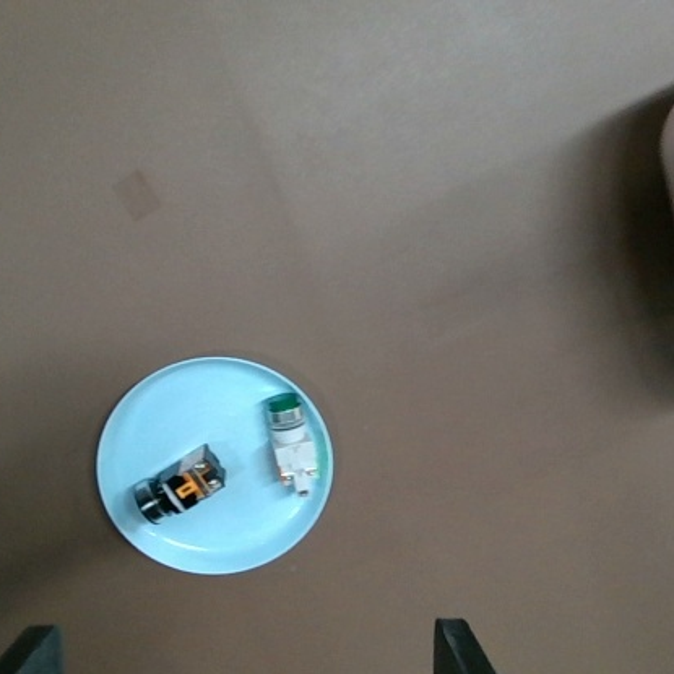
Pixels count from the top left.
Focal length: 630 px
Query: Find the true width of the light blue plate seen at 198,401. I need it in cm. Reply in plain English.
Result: Something like 18.6cm.
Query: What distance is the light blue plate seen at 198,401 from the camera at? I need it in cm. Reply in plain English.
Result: 49.8cm, roughly.
